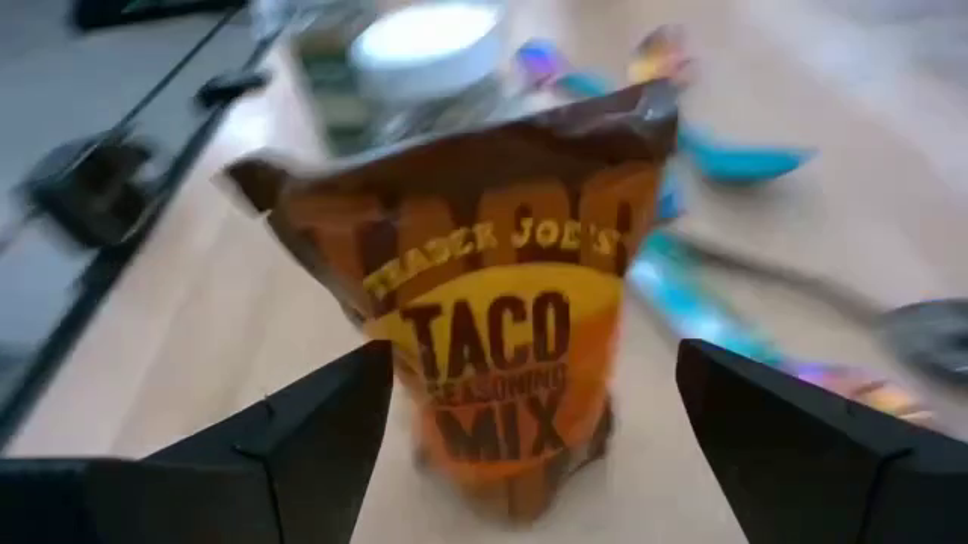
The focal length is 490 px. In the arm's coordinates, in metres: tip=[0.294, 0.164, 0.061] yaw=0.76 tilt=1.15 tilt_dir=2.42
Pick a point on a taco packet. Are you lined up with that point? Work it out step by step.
Taco packet: at (507, 295)
Spot straight below the gripper: (534, 357)
Error right in the picture ≈ -0.002 m
Error up in the picture ≈ -0.001 m
Picture right, in the arm's axes = (cos(yaw), sin(yaw)) = (cos(0.76), sin(0.76)) = (0.725, 0.689)
Picture up, in the arm's axes = (-sin(yaw), cos(yaw)) = (-0.689, 0.725)
Move = error right × picture right + error up × picture up = -0.002 × (0.725, 0.689) + (-0.001) × (-0.689, 0.725) = (-0.001, -0.002) m
Goal = tip + move = (0.294, 0.164) + (-0.001, -0.002) = (0.293, 0.162) m
Distance to move = √((-0.001)² + (-0.002)²) = 0.002 m
Lined up (within 0.02 m)? 0.002 < 0.02, so yes
